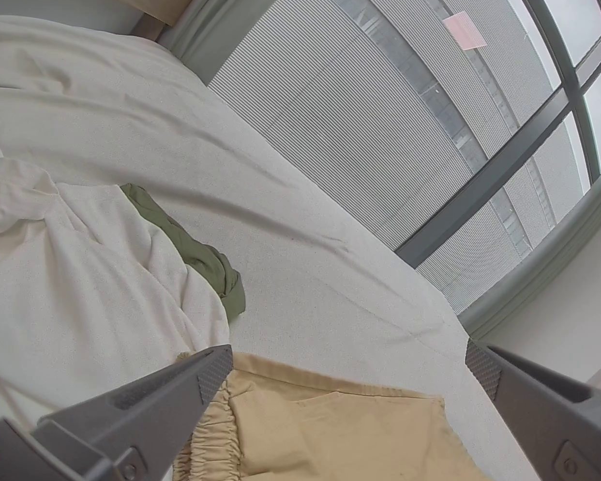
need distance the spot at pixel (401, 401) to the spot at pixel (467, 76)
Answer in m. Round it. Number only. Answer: 1.40
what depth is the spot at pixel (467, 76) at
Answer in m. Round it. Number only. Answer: 0.92
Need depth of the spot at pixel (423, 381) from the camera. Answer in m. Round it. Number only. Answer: 0.42
